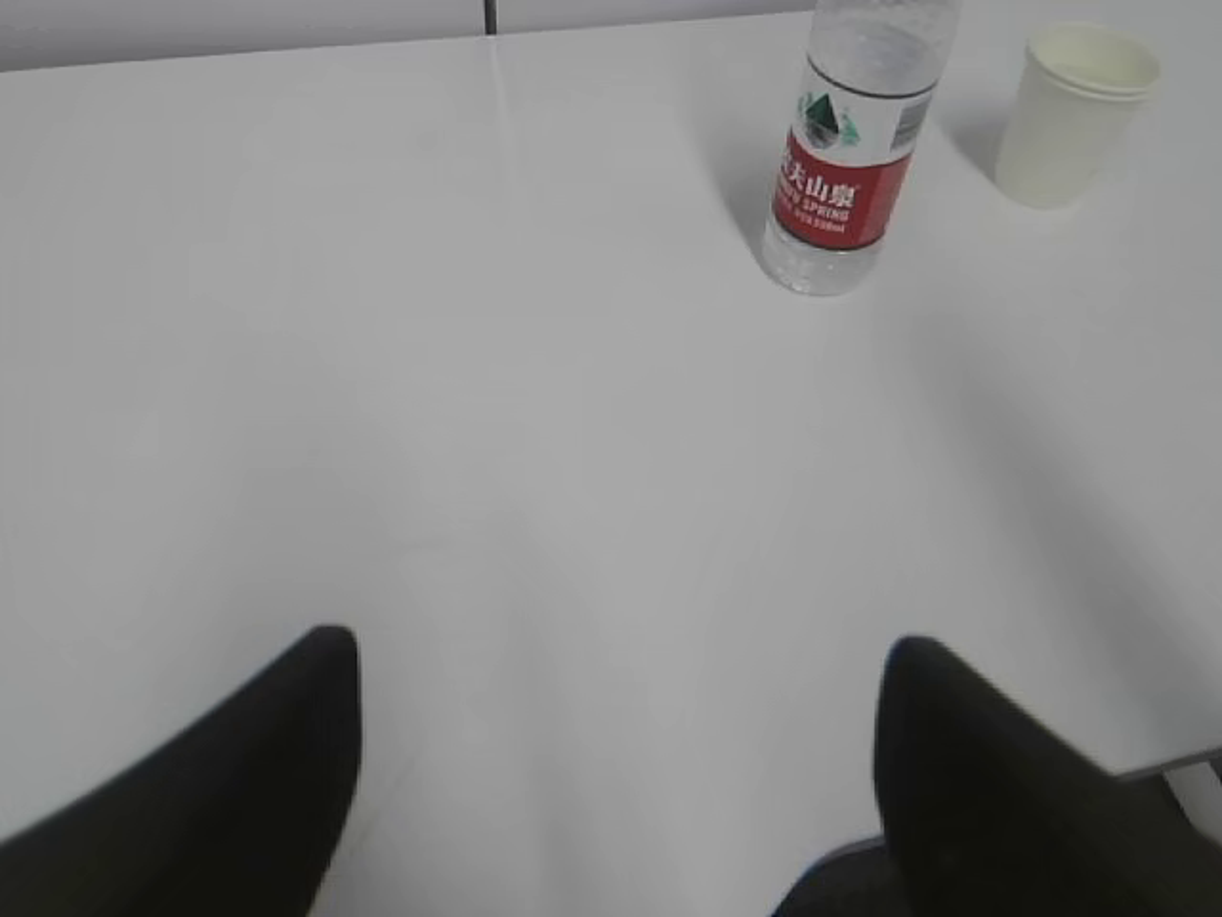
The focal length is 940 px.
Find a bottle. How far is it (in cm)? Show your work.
Location: (844, 161)
Opposite edges: (791, 125), (912, 154)
Span in pixels = √((912 - 791)² + (154 - 125)²) = 124 px
Real span ≈ 5.7 cm
Distance = focal length · real span / span in pixels = 940 · 5.7 / 124 = 43.2 cm
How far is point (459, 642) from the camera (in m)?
0.365
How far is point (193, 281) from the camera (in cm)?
49.5
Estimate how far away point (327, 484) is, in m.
0.412
